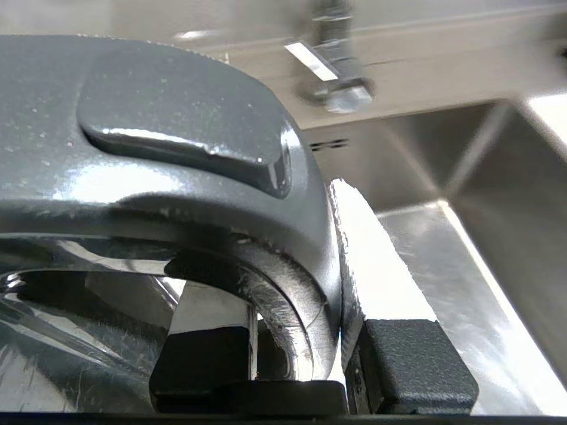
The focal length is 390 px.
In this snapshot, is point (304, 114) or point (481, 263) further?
point (481, 263)

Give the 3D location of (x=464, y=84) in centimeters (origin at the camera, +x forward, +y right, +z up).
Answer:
(49.2, 22.4, 15.9)

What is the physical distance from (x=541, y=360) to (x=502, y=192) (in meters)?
0.229

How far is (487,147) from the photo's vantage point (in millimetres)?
537

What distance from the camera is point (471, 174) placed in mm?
583

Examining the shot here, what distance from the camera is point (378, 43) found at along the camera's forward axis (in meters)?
0.443

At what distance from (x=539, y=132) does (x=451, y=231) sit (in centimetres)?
21.4

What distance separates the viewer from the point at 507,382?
51.8 cm

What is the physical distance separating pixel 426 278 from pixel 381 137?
234 millimetres

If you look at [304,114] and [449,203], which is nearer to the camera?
[304,114]

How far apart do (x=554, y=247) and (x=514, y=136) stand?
0.462ft

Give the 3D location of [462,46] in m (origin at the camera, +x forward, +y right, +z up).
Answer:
(0.481, 0.217, 0.201)

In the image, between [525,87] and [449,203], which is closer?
[525,87]

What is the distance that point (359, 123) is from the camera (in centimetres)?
47.9

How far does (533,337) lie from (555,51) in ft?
1.235

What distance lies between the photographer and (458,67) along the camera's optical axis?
0.490 m

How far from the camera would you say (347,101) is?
46.9cm

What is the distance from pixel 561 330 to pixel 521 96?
290mm

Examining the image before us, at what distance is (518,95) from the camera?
1.614ft

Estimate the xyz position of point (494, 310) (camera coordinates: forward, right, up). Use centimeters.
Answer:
(56.7, 30.2, -14.2)

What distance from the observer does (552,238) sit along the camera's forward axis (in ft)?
1.529
